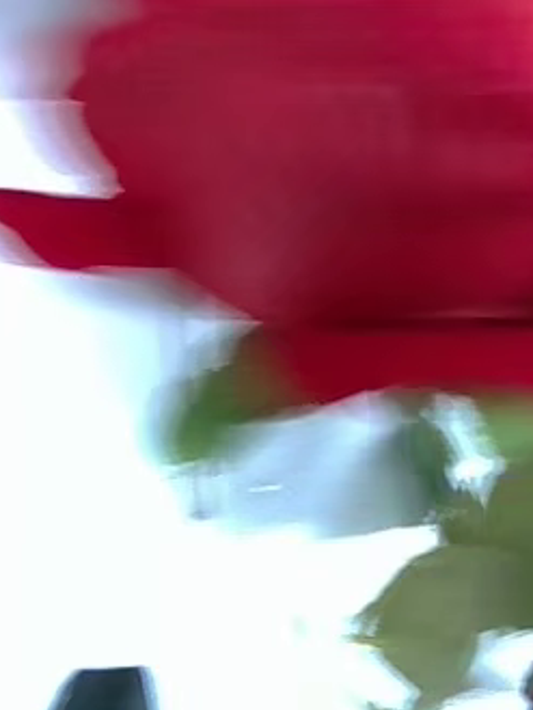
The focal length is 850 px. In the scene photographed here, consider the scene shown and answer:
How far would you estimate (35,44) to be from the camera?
0.11 m

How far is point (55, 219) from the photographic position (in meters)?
0.10

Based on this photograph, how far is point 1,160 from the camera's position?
0.11 meters

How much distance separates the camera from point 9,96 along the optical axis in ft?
0.36

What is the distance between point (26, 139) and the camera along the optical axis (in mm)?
113
